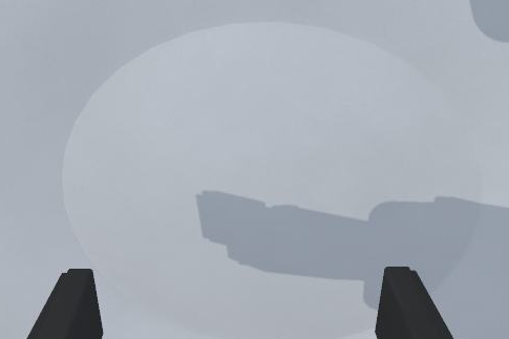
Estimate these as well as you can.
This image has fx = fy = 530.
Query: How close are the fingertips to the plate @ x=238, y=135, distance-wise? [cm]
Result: Estimated at 4.7 cm.
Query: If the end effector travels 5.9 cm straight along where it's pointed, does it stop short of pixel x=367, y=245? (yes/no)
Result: no
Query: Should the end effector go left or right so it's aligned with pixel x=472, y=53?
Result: The answer is right.
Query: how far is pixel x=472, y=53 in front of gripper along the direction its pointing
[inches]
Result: Looks like 1.1 in.
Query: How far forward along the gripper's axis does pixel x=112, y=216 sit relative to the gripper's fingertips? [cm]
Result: I'd say 4.9 cm.
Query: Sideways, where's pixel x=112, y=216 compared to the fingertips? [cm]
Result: 4.0 cm left or so.
